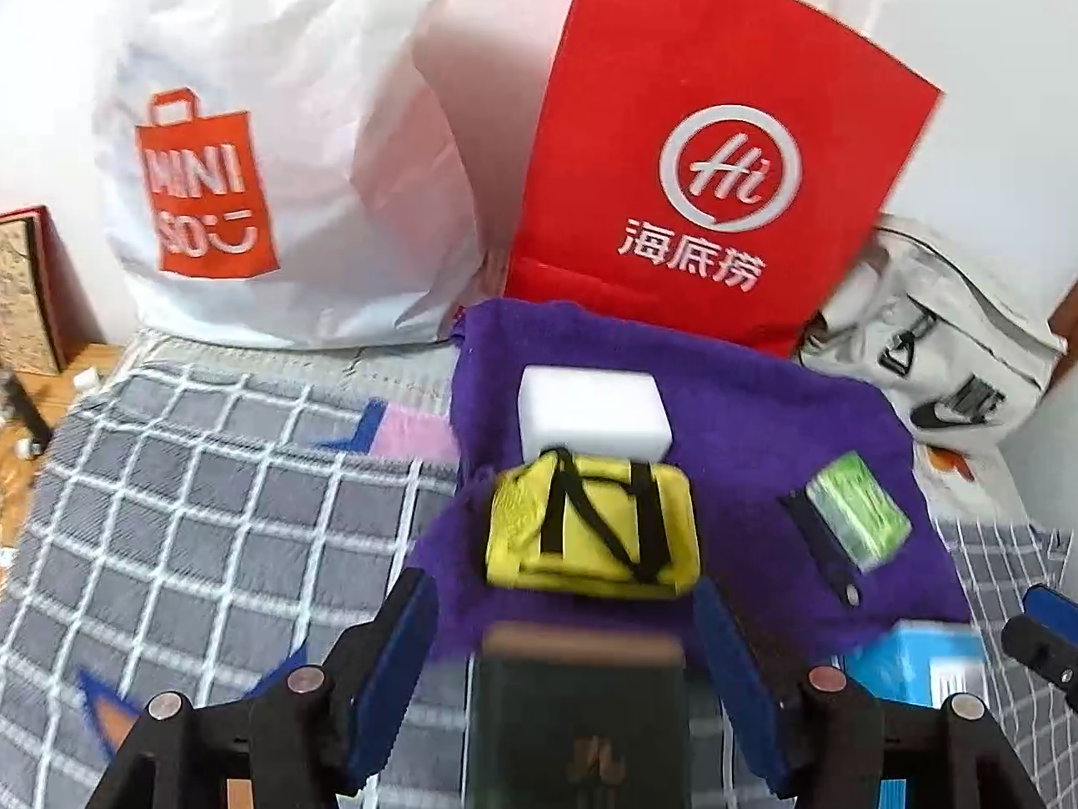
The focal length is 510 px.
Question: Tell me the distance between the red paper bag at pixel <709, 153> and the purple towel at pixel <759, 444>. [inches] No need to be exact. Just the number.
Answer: 8

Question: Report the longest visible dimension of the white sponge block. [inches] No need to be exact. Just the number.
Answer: 3

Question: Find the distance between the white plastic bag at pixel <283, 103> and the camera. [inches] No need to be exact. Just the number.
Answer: 6

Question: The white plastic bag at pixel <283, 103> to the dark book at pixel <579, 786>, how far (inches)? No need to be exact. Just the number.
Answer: 11

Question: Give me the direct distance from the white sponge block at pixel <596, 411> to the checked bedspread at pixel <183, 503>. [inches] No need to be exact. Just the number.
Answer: 9

